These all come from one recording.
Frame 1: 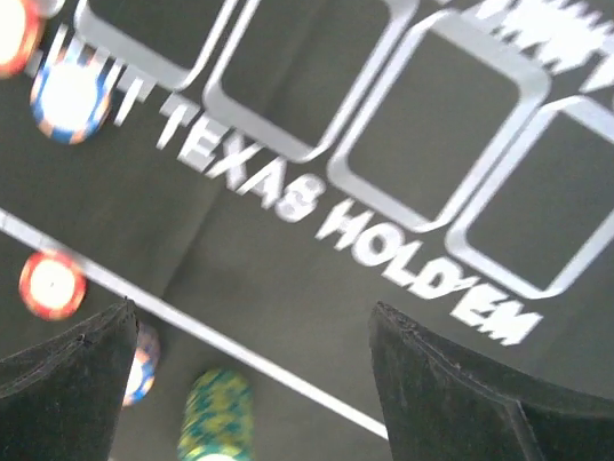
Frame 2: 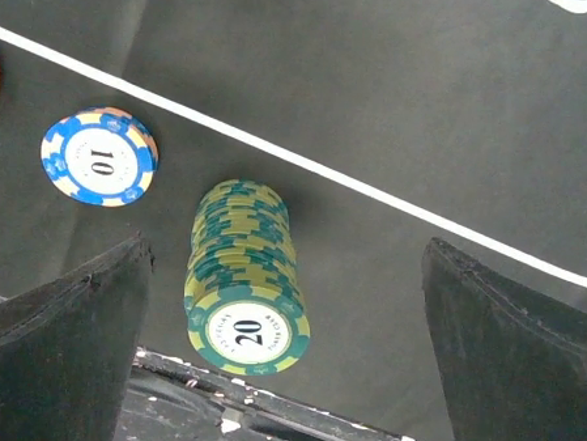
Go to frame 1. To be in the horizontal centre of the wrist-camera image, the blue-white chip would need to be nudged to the right.
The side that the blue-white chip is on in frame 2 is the left.
